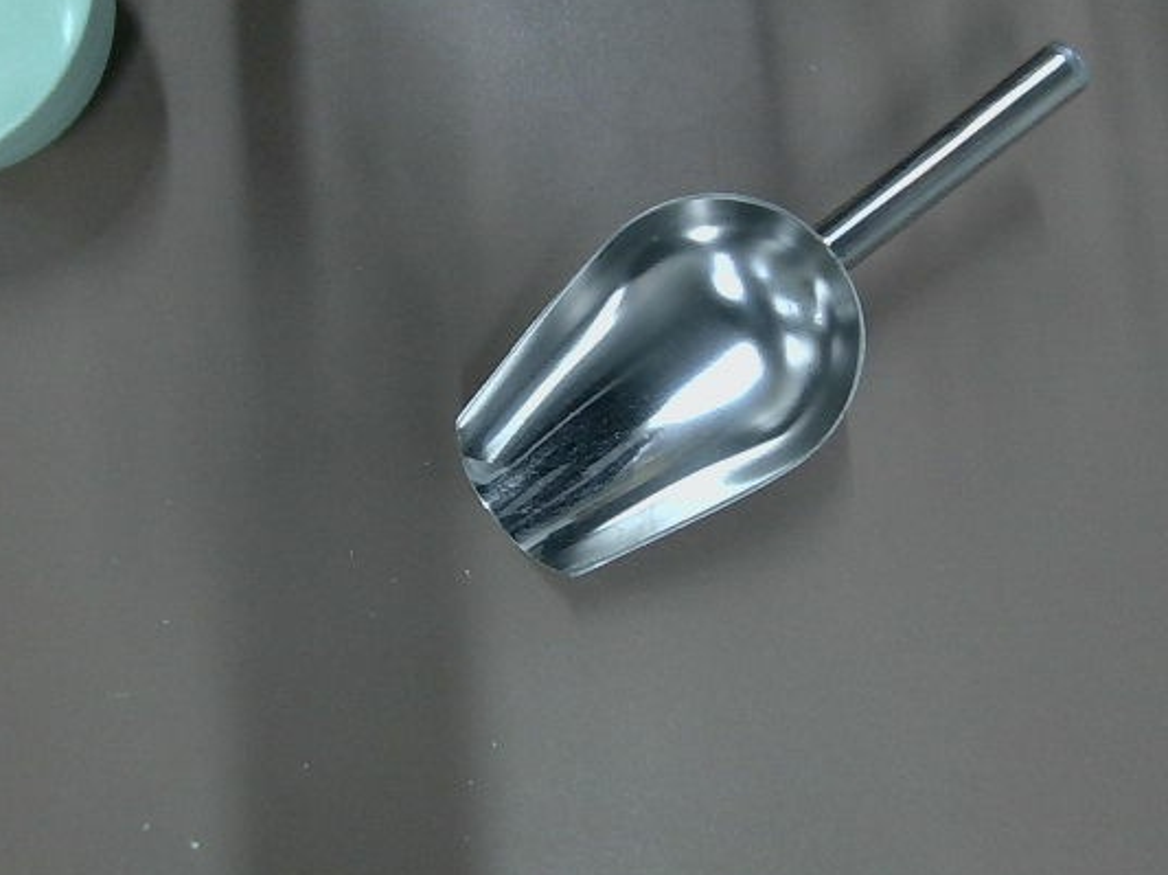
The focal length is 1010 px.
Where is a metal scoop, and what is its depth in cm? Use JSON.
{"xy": [695, 362], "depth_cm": 35.2}
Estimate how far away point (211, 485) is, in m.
0.378
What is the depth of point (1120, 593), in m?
0.355
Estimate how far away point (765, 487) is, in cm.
36.4
